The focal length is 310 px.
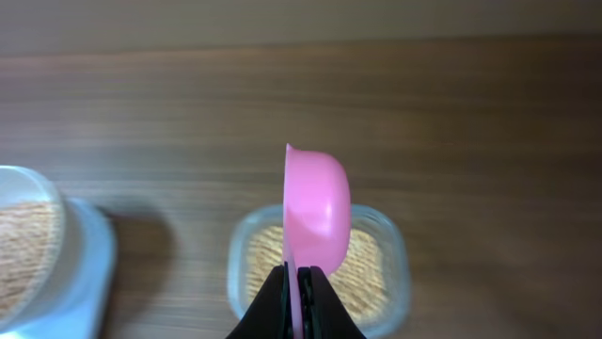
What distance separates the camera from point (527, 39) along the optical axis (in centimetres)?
46.0

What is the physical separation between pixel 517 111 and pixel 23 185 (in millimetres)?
611

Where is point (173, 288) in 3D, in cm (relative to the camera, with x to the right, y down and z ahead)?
(-14.2, 13.7, 34.7)

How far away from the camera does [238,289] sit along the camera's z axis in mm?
275

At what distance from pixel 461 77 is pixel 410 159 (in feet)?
0.519

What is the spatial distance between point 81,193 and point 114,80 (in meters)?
0.188

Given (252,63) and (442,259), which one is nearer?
(442,259)

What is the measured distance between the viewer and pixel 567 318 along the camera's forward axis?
312mm

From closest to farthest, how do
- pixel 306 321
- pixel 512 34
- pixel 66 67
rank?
1. pixel 306 321
2. pixel 512 34
3. pixel 66 67

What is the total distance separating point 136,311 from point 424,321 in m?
0.315

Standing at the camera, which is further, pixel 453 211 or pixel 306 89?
pixel 306 89

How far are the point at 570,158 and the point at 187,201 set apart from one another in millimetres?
488

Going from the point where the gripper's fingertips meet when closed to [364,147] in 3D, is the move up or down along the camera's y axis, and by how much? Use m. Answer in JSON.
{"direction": "up", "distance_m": 0.064}

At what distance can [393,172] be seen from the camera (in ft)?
1.272

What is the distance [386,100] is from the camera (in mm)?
432

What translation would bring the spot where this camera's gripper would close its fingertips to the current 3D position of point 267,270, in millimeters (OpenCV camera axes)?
(-28, 61, 193)

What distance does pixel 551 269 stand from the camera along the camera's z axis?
1.085 feet

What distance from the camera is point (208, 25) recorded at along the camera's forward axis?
0.456m

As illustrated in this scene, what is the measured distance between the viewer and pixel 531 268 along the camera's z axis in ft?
1.090

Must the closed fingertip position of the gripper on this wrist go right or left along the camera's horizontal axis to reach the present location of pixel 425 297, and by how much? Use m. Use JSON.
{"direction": "right", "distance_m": 0.139}

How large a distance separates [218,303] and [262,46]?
377 mm

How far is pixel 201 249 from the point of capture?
14.31 inches

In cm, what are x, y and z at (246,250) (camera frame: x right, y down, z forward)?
(-4.9, 7.8, 29.1)

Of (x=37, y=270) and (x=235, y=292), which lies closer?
(x=235, y=292)

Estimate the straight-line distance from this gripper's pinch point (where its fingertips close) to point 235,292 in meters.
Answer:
0.202

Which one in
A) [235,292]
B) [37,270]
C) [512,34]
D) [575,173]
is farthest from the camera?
[512,34]

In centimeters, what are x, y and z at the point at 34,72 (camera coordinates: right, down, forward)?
(-43.2, -15.8, 49.5)
